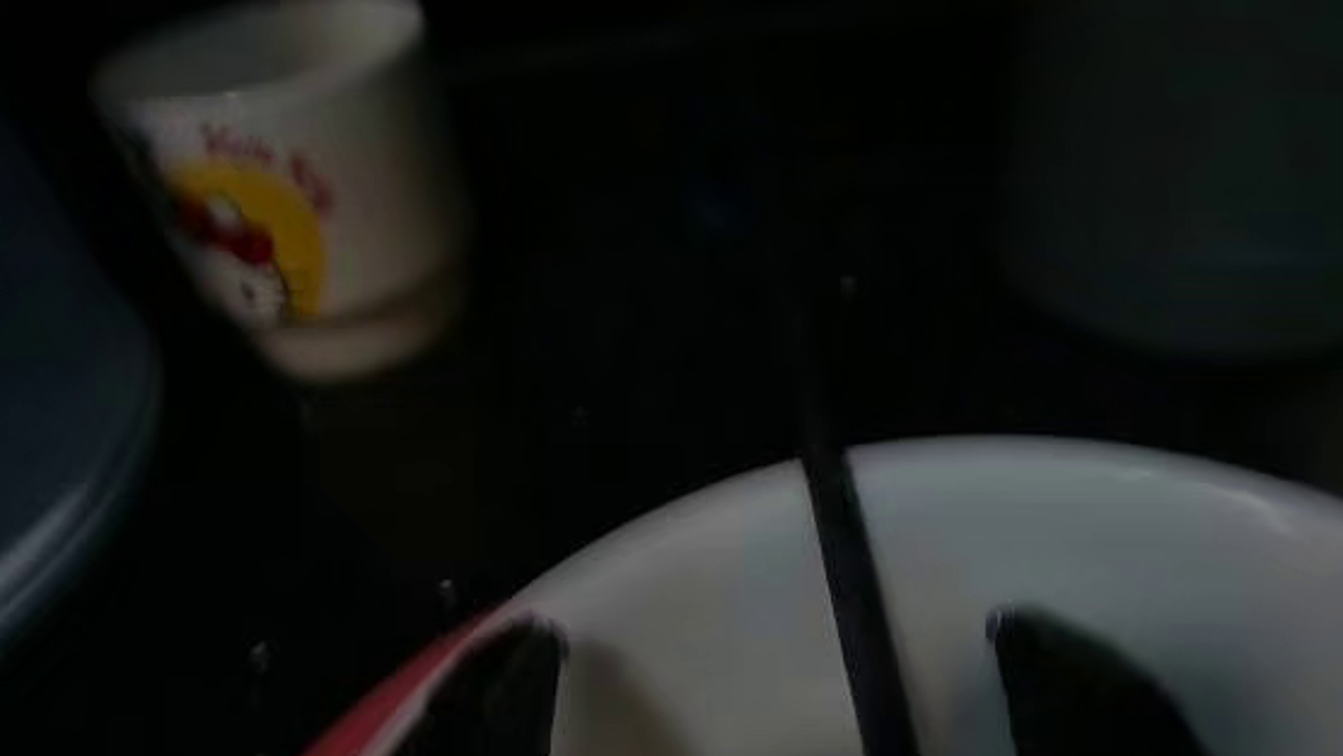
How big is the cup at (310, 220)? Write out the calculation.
Physical span: about 10.6 cm
Opposite edges: (241, 3), (360, 376)
Span in the image = sqrt((360 - 241)^2 + (376 - 3)^2) = 392 px
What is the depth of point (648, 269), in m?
0.312
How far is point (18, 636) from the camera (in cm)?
22.0
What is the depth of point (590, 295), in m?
0.305
